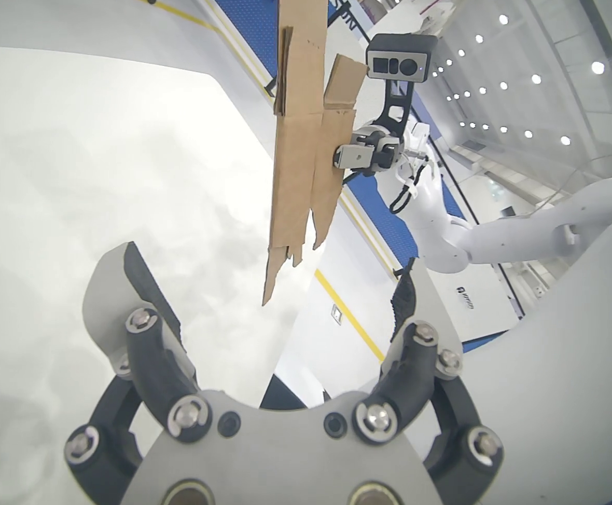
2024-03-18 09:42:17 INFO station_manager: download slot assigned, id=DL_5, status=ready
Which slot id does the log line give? DL_5
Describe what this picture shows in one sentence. Seen from above a gripper's two fingers, a white robot arm holds a torn piece of brown cardboard beside a large white surface in a brightly lit indoor space.
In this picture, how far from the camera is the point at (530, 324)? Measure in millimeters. The depth is 317 millimeters.
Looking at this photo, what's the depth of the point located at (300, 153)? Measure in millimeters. It's 169 millimeters away.
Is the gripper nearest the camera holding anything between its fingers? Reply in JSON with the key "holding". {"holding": false}
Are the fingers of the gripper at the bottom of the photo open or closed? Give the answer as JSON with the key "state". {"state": "open"}
